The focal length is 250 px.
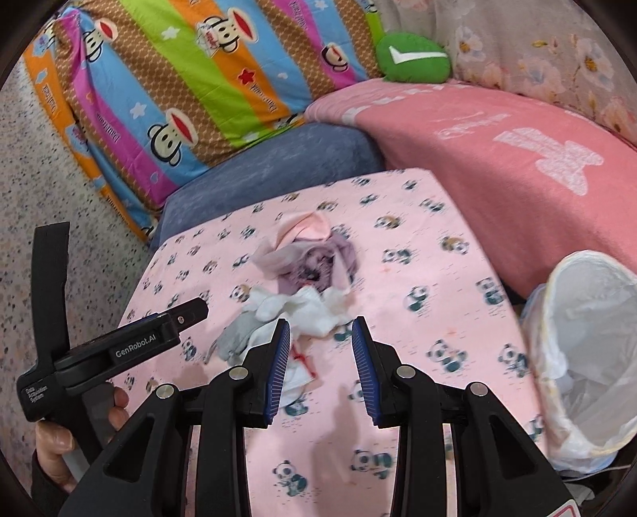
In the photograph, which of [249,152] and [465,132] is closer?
[465,132]

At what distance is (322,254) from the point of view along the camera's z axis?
0.883 feet

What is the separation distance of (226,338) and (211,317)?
9.5cm

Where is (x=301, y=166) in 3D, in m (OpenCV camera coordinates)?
(-0.052, -0.284, 0.649)

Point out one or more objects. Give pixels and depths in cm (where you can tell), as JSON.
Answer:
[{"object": "pink blanket", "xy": [497, 159], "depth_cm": 30.0}, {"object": "green cushion", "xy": [414, 59]}, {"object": "white-lined bin", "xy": [589, 350]}, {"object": "striped monkey-print pillow", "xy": [199, 79], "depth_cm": 59.7}]

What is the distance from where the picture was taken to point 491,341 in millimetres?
183

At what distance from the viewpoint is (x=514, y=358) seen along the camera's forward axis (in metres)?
0.163

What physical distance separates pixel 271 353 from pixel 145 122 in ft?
3.149

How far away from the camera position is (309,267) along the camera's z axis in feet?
0.873

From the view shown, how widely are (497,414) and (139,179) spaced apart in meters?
1.054

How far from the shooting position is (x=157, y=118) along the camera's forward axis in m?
0.617

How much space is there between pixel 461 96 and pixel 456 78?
0.399 meters

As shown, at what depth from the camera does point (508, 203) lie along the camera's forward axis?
0.311m

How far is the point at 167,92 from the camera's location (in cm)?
57.3

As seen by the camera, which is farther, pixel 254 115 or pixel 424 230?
pixel 254 115

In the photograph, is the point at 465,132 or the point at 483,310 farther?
the point at 465,132

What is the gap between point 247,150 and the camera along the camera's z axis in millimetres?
878

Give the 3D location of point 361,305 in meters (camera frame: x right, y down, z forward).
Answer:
(0.045, 0.040, 0.260)
